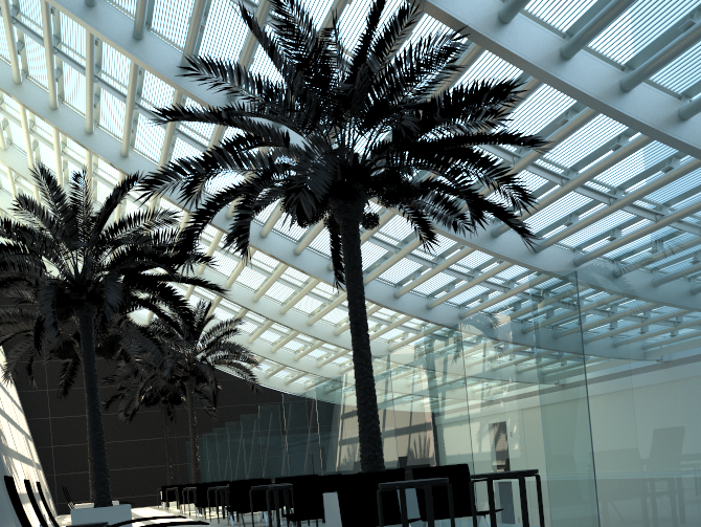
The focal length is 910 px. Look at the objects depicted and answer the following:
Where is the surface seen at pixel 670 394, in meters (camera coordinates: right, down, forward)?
(2.64, 1.06, 7.46)

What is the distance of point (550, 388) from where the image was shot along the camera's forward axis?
8.58 meters

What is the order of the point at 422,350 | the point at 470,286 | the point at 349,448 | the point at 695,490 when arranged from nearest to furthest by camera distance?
1. the point at 695,490
2. the point at 422,350
3. the point at 349,448
4. the point at 470,286

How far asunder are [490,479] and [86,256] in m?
10.1

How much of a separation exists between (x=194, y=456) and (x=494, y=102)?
2089 cm

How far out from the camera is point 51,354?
1969cm

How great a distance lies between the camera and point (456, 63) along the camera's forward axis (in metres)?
14.0

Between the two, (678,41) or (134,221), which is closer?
(678,41)

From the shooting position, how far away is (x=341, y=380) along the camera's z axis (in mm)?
16816

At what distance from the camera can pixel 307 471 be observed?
19.1 metres

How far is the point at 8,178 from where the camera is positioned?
31176 mm

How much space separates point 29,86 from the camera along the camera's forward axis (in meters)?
23.2

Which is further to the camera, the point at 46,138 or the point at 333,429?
the point at 46,138

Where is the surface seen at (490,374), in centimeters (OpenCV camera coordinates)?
(165, 130, 1075)

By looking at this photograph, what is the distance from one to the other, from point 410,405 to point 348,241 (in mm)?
2839

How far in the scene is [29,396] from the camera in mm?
39038

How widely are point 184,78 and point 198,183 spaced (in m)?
5.57

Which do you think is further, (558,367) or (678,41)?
(678,41)

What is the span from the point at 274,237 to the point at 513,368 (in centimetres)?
1441

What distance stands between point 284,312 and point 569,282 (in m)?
21.2

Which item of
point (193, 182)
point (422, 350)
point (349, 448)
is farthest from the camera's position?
point (349, 448)

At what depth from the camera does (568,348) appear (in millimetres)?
8734

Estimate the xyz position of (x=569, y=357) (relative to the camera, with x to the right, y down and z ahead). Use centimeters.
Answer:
(210, 89, 871)
